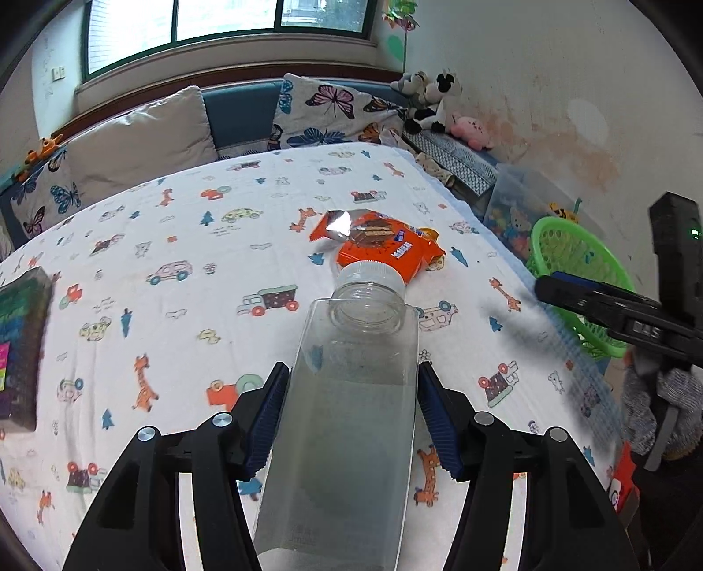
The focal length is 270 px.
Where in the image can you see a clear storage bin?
[515, 211]

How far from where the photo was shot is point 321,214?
0.324 metres

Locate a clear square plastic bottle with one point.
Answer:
(351, 396)

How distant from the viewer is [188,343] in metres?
0.192

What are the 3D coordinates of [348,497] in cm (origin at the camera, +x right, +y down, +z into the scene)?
(-0.1, 7.1, 7.1)

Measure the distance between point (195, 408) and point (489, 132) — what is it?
140.3 cm

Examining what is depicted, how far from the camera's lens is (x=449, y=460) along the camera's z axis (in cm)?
6.7

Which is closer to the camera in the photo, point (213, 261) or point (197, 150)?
point (213, 261)

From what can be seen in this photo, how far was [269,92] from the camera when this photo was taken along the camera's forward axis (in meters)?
0.874

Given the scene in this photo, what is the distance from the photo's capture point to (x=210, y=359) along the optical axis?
187mm

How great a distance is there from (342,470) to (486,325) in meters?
0.221

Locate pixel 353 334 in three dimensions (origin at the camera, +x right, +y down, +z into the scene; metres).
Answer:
(0.001, 0.021, 0.115)

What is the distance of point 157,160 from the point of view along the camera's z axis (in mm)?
708

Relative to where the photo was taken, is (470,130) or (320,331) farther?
(470,130)

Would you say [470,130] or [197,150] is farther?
[470,130]

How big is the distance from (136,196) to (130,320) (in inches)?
10.21

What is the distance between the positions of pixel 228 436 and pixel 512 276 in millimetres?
344

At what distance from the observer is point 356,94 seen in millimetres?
968

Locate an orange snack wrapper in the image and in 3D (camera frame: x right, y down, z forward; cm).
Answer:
[378,246], at (2.2, -3.2, 21.8)

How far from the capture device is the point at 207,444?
59 mm
